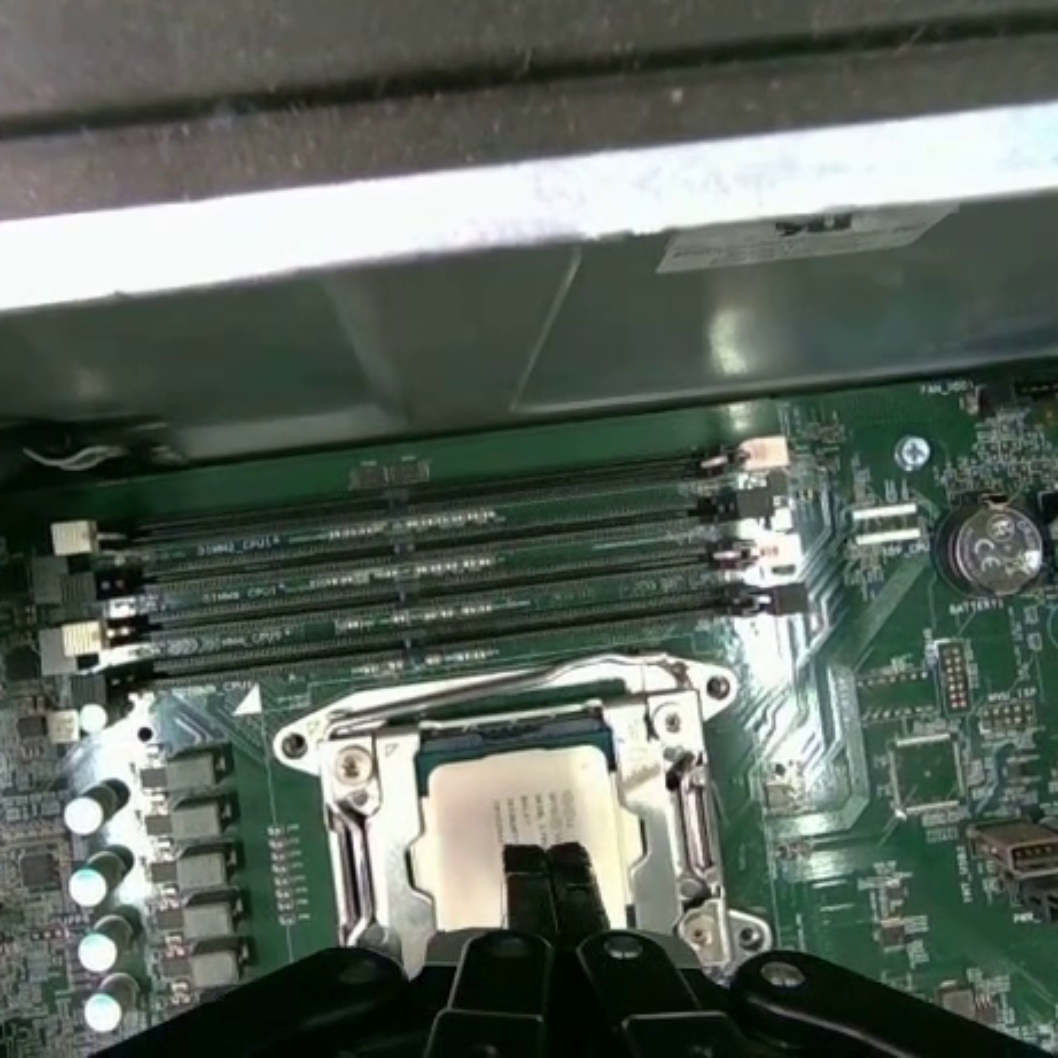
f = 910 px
Prompt: Does a 5.5 centimetres opening suffice to grasp the coin battery across its width? Write 1 for yes and 0 for no.
Response: 1

Prompt: How much is the distance from the coin battery at (997, 542) to the cpu cover at (349, 815)? In cm, please.
Response: 15.4

Prompt: What's the z-distance of the cpu cover from the camera? In cm, please.
Response: 19.4

